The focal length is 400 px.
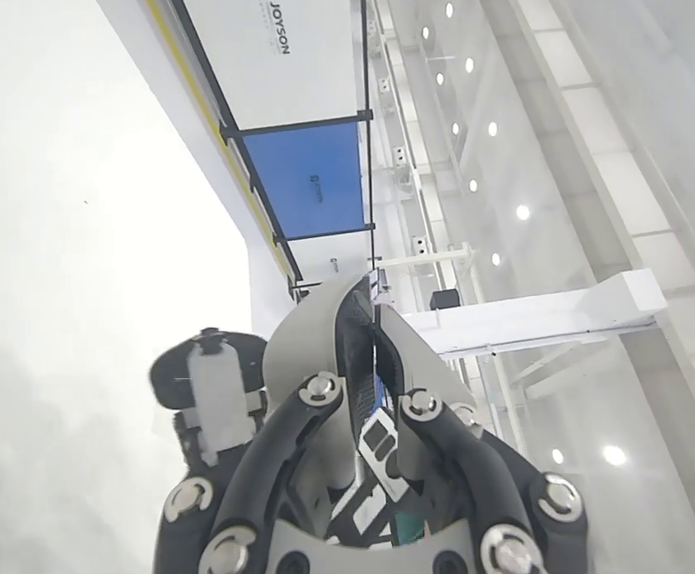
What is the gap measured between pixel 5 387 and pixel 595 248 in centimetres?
405.3

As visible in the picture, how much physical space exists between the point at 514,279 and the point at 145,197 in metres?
4.76

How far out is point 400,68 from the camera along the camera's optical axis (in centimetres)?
594.6

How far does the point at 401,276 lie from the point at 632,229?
3187 mm

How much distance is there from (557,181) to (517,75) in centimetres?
142.6

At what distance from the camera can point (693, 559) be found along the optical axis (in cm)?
229.9

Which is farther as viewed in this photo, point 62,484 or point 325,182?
point 325,182

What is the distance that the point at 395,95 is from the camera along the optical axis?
19.183 feet

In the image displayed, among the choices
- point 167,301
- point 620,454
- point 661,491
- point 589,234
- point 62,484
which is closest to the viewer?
point 62,484

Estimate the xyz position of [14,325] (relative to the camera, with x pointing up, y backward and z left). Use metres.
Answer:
(-0.025, -0.249, 0.213)

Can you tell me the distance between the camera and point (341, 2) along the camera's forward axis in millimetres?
1893

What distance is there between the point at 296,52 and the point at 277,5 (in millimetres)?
246

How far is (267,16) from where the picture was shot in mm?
1924

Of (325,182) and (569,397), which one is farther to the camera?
(569,397)

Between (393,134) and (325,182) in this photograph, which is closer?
(325,182)

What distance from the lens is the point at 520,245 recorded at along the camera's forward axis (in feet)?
14.37

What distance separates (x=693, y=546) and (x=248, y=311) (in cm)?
348.7

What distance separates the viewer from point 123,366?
0.35 m

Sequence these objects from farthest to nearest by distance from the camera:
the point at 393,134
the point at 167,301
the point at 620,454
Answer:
the point at 393,134 > the point at 620,454 > the point at 167,301

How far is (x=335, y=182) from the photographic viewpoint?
309.9 cm

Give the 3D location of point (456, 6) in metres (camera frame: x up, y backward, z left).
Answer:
(3.771, -5.083, -1.468)

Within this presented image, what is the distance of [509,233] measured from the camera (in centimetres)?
455.7

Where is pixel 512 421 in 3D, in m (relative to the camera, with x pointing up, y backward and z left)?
(-1.771, -4.739, -2.172)
